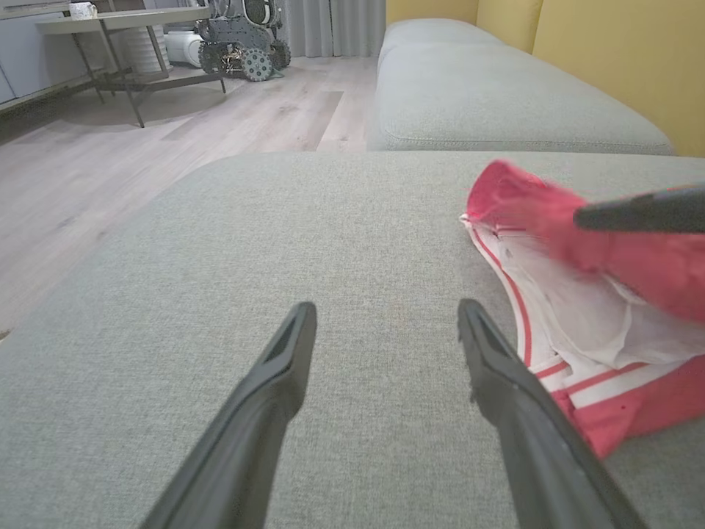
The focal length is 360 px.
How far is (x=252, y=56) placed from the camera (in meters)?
2.57

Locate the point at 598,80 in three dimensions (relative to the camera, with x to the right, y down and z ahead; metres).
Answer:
(0.662, -0.500, 0.916)

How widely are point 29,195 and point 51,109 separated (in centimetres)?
121.6

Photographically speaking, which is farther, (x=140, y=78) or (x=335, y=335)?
(x=140, y=78)

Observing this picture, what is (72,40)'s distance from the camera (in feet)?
6.57

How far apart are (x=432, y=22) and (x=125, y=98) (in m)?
1.88

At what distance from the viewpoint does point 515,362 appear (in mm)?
78

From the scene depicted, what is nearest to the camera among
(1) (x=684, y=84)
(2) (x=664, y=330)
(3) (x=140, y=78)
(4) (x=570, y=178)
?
(2) (x=664, y=330)

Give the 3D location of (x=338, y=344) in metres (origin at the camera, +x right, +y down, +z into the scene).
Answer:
(-0.008, 0.049, 0.218)

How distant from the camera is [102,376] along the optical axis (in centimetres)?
22.0

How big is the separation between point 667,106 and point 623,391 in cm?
80.2

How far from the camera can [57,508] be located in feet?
0.56

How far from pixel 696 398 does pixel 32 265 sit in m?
1.31

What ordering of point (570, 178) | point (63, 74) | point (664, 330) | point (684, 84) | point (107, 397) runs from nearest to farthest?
point (664, 330) < point (107, 397) < point (570, 178) < point (684, 84) < point (63, 74)

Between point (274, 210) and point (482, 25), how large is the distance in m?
2.42

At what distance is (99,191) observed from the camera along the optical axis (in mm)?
1297

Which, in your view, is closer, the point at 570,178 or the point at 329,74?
the point at 570,178

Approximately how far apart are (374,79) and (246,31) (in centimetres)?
94.8

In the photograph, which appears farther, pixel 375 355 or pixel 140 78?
pixel 140 78

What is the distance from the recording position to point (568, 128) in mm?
604

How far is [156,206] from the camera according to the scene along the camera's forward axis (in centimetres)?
39.7

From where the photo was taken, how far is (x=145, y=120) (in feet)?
6.21

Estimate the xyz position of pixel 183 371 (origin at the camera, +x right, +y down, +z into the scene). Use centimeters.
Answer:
(-9.9, 6.3, 21.5)
